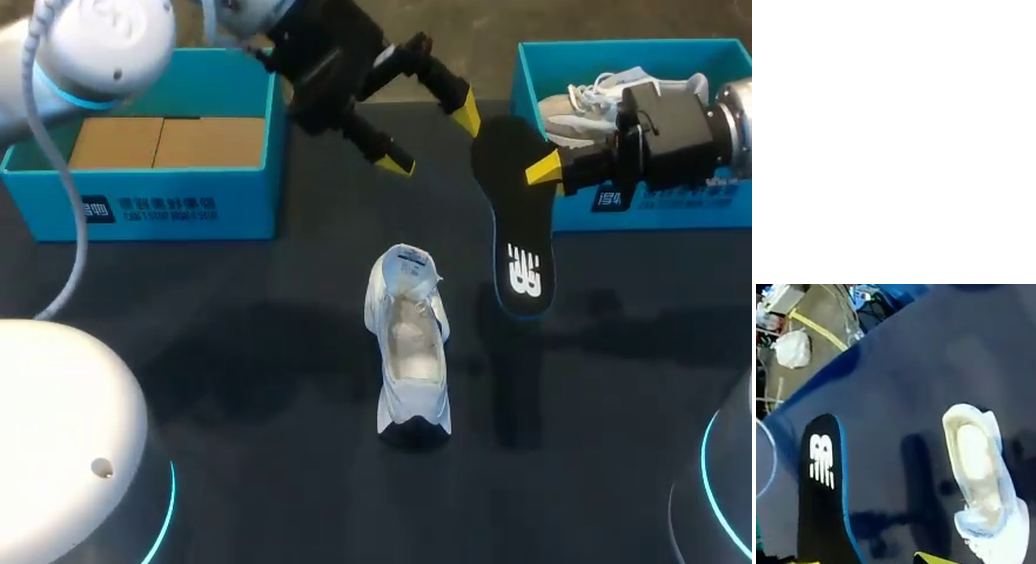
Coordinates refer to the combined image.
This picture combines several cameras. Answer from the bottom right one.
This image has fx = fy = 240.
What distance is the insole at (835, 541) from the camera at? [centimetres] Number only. 18.5
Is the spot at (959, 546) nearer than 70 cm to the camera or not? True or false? True
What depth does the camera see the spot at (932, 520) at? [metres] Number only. 0.445
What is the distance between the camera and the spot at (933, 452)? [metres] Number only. 0.463
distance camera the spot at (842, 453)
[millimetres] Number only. 210
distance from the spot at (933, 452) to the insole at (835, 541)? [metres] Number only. 0.309
